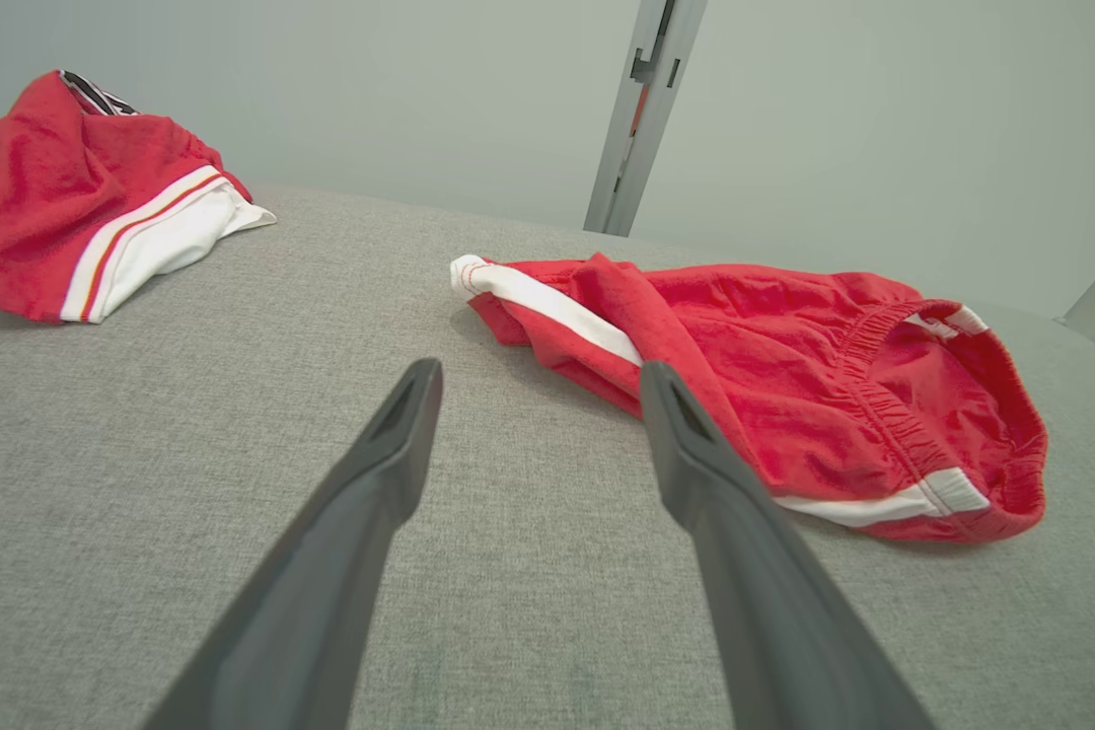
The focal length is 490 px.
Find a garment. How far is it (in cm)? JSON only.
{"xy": [769, 374], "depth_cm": 24.4}
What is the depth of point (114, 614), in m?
0.147
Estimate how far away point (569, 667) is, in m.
0.162
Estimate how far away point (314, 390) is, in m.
0.227
